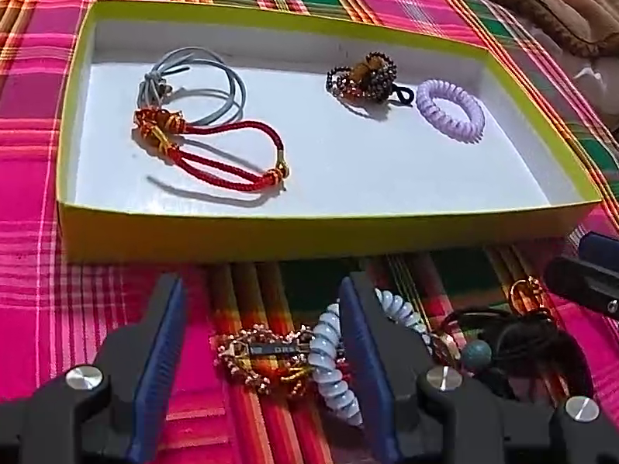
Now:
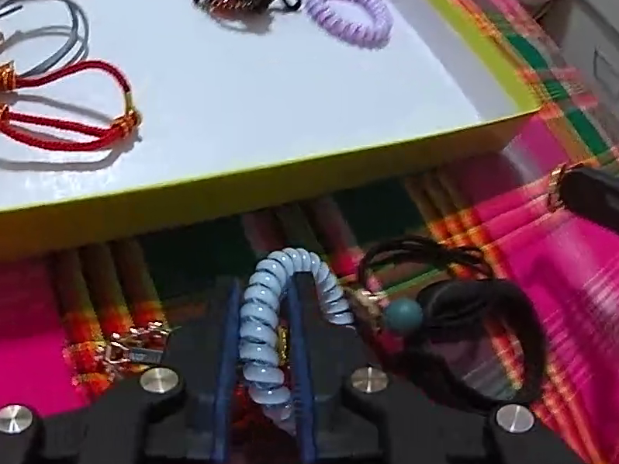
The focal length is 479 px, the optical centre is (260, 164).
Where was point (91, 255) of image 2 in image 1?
[240, 270]
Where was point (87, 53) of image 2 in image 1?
[242, 116]
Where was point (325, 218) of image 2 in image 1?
[422, 270]
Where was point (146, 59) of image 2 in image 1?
[289, 127]
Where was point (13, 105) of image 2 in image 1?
[182, 146]
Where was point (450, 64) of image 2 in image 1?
[530, 160]
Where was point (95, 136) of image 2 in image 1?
[250, 181]
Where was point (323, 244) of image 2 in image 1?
[419, 290]
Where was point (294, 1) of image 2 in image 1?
[407, 96]
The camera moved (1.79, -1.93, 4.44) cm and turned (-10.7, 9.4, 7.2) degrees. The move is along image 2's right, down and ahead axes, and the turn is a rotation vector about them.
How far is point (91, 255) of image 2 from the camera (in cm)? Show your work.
Same point in image 1: (240, 270)
Lens distortion: too large to triangulate
Depth ≈ 14.2 cm
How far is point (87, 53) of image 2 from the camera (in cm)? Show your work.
Same point in image 1: (242, 116)
Lens distortion: too large to triangulate
Depth ≈ 18.9 cm
